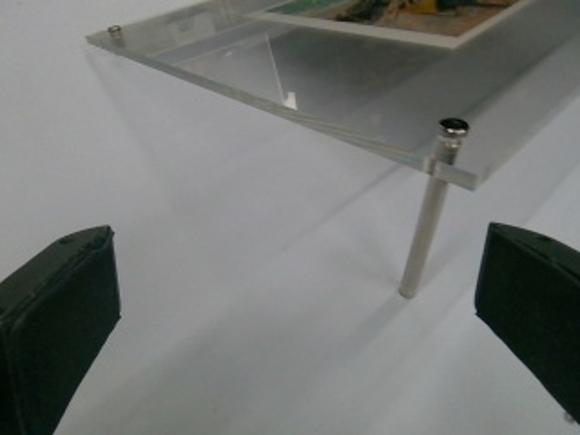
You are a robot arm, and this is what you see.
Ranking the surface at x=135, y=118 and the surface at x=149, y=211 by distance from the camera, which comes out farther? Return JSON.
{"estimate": "surface at x=135, y=118"}
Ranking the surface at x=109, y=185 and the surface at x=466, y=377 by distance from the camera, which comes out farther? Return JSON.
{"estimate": "surface at x=109, y=185"}
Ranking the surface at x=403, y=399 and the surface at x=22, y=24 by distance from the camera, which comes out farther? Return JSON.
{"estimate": "surface at x=22, y=24"}
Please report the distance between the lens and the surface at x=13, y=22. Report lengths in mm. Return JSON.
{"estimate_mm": 261}
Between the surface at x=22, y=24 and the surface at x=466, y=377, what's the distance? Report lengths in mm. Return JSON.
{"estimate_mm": 336}
